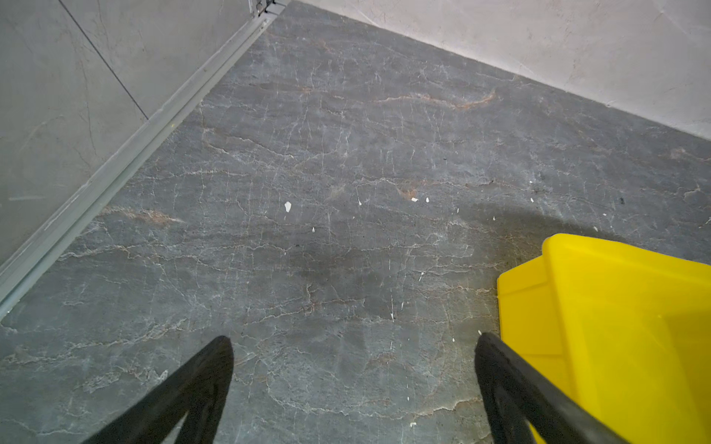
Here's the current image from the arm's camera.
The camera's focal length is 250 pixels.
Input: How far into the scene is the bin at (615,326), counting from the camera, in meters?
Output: 0.227 meters.
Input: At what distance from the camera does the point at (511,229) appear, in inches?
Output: 10.3 inches.
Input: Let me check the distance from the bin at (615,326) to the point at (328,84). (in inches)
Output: 15.2 inches.
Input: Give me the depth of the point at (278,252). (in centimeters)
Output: 22.3 centimeters.
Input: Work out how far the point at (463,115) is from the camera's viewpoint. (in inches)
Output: 13.0 inches.
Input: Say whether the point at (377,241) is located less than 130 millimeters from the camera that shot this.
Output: No.
